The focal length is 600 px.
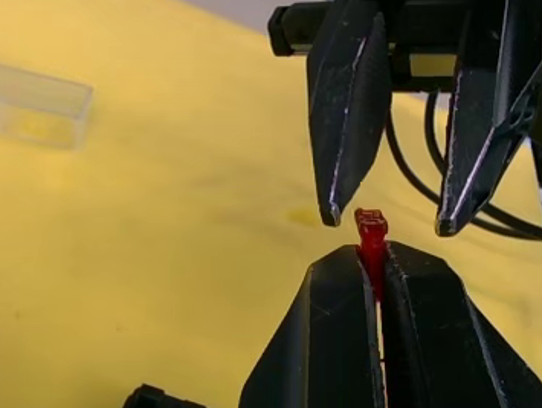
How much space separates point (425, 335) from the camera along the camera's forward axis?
2.72 inches

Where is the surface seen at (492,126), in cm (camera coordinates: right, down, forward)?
(4.1, -1.4, 10.9)

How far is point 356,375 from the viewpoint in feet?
0.208

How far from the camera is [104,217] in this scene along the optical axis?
30.4 centimetres

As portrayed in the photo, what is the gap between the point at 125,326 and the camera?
0.254 metres

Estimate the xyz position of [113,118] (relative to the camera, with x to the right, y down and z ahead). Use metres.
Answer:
(-0.095, -0.051, 0.370)

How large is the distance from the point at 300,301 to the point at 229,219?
0.837ft

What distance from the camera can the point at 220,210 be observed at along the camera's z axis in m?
0.334

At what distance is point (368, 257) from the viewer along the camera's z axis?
0.298 ft

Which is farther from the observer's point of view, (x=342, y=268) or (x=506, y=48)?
(x=506, y=48)

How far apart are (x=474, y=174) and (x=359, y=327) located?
0.047m

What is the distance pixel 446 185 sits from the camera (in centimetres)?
10.5

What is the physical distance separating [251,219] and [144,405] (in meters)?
0.150

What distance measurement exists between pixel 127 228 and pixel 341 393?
25.4 cm

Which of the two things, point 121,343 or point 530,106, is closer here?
point 530,106

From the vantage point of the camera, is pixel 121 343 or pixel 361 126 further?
pixel 121 343

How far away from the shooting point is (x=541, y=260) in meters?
0.378

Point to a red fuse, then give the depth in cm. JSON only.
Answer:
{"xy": [371, 240], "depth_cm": 9.2}
